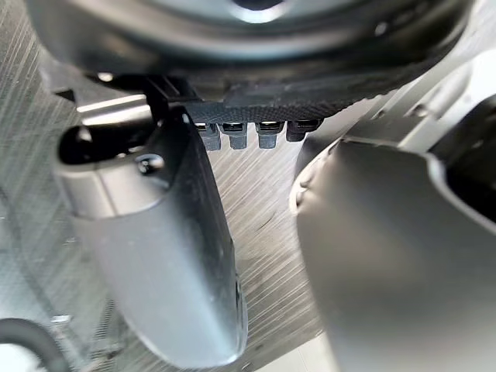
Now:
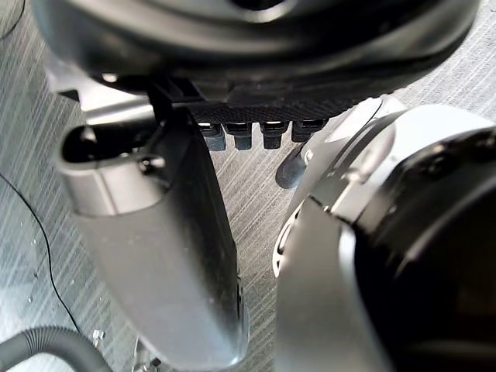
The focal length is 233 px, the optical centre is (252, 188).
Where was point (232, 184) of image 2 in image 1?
hidden
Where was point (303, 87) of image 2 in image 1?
on the gripper
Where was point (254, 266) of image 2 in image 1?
hidden
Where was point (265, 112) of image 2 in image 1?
on the gripper
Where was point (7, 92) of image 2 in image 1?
out of view
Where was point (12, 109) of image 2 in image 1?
out of view
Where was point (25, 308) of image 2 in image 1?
out of view
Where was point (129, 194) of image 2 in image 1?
on the gripper
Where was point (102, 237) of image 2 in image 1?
on the gripper
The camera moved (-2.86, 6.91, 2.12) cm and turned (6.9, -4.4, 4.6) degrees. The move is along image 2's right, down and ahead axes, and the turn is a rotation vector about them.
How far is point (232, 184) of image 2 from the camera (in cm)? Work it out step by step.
In image 1: hidden, so can't triangulate
Depth ≈ 63.4 cm
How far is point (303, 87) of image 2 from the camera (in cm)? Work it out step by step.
In image 1: it moves with the camera, so can't triangulate
Depth ≈ 5.4 cm
